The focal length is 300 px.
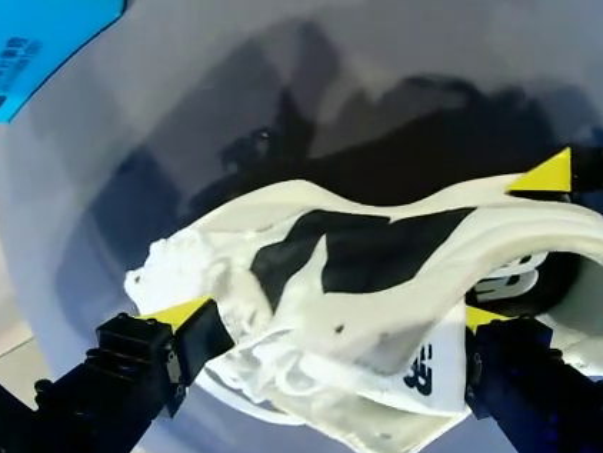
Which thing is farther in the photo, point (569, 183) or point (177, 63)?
point (177, 63)

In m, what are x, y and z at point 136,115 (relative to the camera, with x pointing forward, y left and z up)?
(0.206, 0.135, 0.085)

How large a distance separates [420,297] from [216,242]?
10.3 centimetres

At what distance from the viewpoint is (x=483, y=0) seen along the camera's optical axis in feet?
0.383

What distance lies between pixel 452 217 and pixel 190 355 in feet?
0.349

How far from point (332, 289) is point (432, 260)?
36mm

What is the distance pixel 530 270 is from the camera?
0.119m

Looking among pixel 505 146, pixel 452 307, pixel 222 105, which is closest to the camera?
pixel 452 307

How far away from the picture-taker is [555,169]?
0.329 ft

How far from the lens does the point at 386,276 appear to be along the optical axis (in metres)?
0.097

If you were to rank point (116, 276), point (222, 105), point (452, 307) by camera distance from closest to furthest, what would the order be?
1. point (452, 307)
2. point (222, 105)
3. point (116, 276)

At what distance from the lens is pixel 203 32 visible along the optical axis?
17.2cm

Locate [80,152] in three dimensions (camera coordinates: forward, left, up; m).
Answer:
(0.239, 0.225, 0.066)

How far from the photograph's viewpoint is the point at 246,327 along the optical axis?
0.407ft

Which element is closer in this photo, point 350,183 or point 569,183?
point 569,183

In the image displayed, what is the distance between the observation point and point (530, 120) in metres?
0.131

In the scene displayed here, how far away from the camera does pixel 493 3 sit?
11.5cm

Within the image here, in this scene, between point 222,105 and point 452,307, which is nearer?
point 452,307

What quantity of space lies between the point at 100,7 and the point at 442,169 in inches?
11.82

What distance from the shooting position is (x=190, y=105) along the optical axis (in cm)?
18.9

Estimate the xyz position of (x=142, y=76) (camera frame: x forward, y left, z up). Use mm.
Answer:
(196, 131, 114)

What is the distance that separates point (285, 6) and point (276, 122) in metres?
0.077

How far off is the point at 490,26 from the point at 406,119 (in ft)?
0.268
